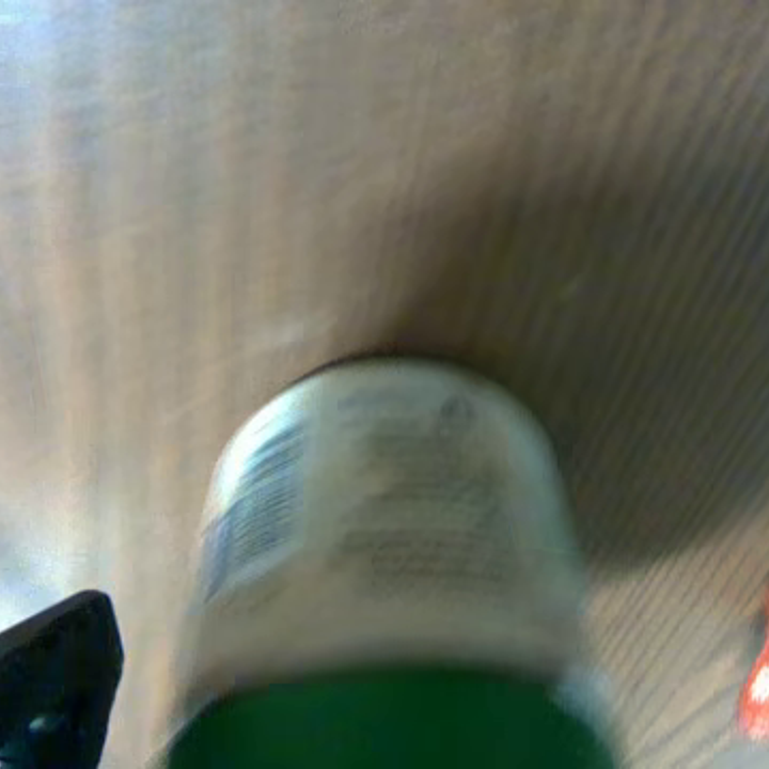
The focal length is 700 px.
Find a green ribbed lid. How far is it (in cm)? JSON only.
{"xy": [389, 718], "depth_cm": 7.5}
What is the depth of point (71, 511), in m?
0.155
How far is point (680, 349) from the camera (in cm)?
13.8
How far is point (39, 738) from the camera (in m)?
0.082
